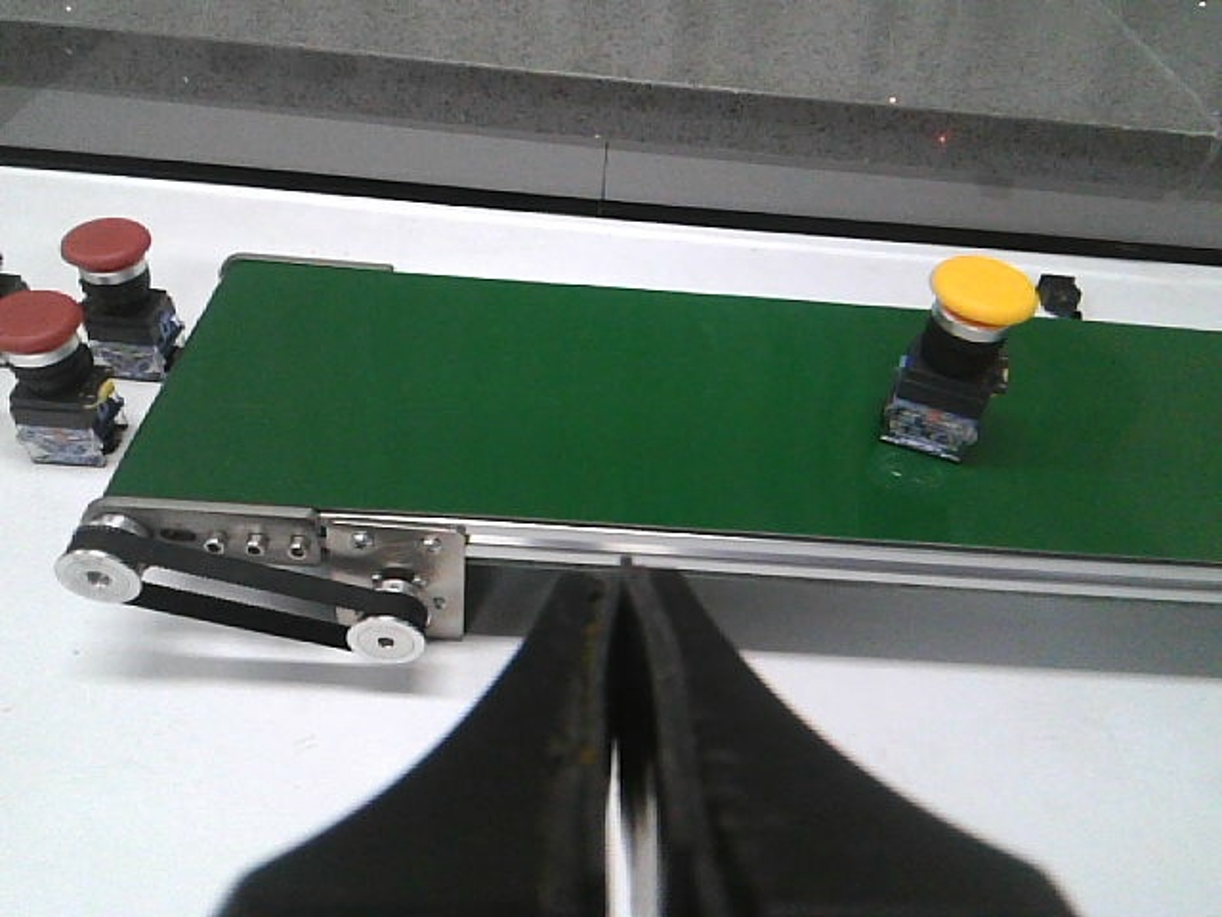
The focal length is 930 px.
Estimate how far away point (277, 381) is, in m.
0.382
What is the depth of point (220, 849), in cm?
31.4
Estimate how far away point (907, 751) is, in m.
0.361
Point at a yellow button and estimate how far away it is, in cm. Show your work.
Position in the image: (986, 291)
Endpoints: (934, 291), (1035, 291)
Apparent span = 1035 − 934 = 101 px
Actual span ≈ 3.7 cm
Depth = focal length × actual span ÷ apparent span = 930 × 3.7 ÷ 101 = 34.1 cm
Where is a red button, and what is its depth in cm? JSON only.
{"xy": [107, 243], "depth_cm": 43.1}
